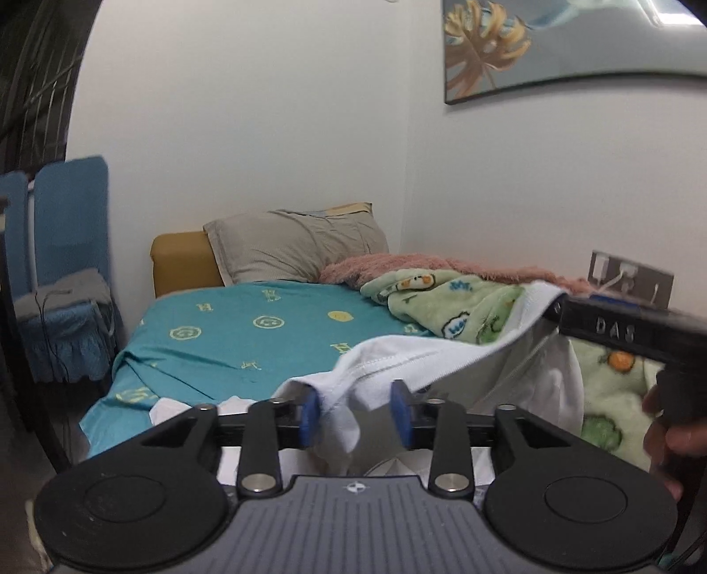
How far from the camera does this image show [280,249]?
3.665 feet

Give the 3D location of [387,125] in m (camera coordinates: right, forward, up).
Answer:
(0.142, 1.388, 0.875)

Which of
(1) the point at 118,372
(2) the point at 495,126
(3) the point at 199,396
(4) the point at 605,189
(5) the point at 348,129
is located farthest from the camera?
(5) the point at 348,129

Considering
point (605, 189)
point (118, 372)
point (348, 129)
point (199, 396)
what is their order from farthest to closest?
point (348, 129)
point (605, 189)
point (118, 372)
point (199, 396)

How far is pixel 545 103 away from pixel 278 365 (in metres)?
1.075

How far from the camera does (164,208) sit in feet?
3.587

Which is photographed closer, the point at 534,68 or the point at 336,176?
the point at 534,68

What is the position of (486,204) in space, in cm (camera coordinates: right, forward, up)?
(46.9, 109.0, 38.4)

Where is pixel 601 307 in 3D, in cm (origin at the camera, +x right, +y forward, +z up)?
(13.3, 14.4, 0.1)

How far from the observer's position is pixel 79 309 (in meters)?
0.722

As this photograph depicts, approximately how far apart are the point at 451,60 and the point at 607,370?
4.323ft

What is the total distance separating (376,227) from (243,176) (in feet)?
1.956

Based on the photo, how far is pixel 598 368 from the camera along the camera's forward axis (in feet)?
1.255

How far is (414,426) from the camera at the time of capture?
92mm

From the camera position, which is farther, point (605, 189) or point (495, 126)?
point (495, 126)

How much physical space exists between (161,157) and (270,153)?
456mm

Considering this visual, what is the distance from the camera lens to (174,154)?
1047mm

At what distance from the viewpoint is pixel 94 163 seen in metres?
0.885

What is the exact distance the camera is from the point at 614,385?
0.350m

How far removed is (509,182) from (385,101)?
771mm

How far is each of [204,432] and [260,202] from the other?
1.314 meters

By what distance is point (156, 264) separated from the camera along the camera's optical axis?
3.352ft

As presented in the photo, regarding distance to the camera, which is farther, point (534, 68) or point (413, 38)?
point (413, 38)
